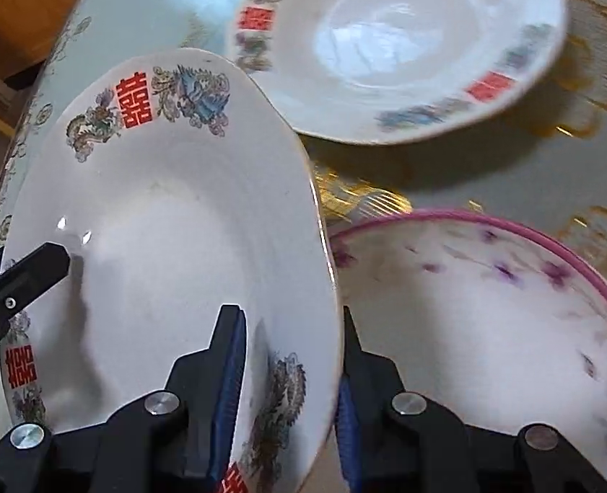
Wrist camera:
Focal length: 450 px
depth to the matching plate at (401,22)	25 centimeters.
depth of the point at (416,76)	23 centimeters.
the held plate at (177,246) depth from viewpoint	16 centimeters.
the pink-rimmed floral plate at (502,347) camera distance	17 centimeters.
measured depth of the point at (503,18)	21 centimeters.
